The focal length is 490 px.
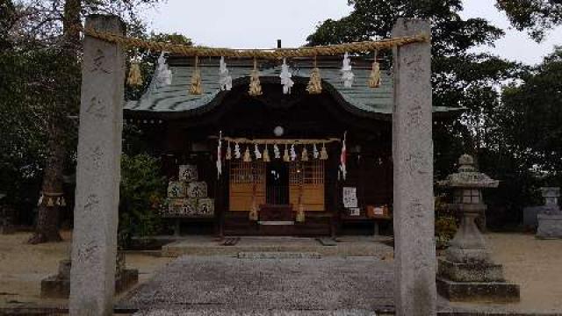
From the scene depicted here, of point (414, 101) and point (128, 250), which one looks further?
point (128, 250)

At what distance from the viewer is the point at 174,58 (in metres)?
19.9

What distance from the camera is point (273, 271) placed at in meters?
9.08

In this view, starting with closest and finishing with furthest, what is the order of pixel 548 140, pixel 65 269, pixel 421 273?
pixel 421 273 < pixel 65 269 < pixel 548 140

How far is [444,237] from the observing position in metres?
13.4

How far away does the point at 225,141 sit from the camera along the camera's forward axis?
1418 centimetres

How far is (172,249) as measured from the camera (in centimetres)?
1245

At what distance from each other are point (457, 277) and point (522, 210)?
774 inches

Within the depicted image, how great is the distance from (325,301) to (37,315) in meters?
3.65

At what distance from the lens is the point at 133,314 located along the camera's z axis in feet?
19.2

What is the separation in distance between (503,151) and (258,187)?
50.4 feet

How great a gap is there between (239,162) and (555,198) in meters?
14.6

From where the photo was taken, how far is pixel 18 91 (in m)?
7.08

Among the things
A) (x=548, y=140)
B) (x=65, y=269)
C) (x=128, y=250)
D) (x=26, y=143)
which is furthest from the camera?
(x=548, y=140)

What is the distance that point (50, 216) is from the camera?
1631 centimetres

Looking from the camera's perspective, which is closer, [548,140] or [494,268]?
[494,268]

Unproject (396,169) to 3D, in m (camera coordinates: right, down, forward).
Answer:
(1.38, 0.14, 5.86)

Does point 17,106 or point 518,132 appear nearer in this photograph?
point 17,106

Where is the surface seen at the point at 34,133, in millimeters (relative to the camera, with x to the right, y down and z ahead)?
(-4522, -443, 9016)

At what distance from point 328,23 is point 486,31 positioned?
25.0ft

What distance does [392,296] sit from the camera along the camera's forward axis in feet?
22.8

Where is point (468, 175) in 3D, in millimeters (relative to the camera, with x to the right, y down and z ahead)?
(2987, 273, 7824)

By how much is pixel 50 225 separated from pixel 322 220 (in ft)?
29.8
